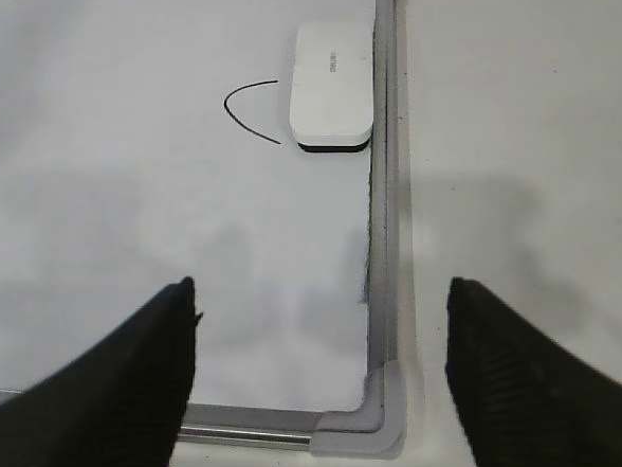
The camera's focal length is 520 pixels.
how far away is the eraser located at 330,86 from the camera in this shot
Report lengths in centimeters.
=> Around 38.6 cm.
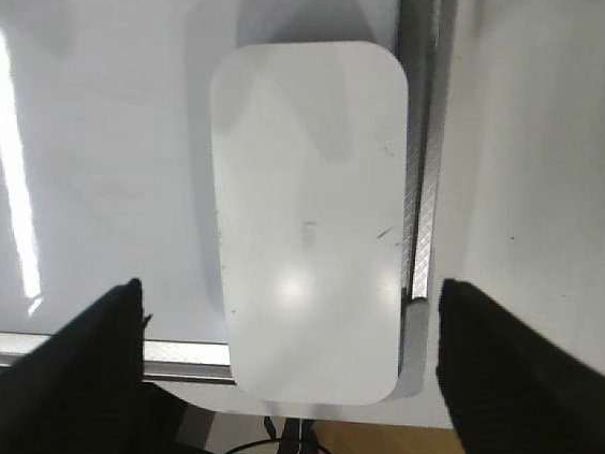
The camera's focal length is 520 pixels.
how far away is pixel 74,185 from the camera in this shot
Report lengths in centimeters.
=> Around 21.0 cm.
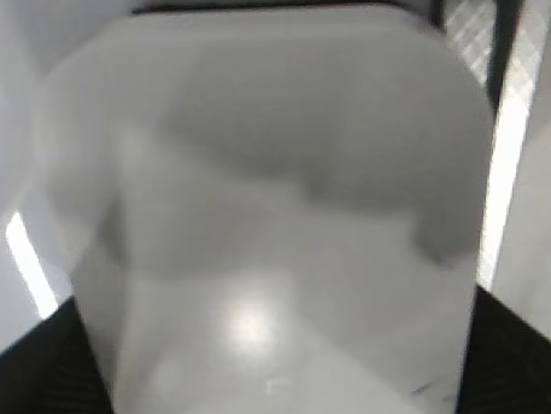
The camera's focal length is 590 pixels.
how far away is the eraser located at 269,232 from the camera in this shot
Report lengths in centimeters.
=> Around 8.6 cm.
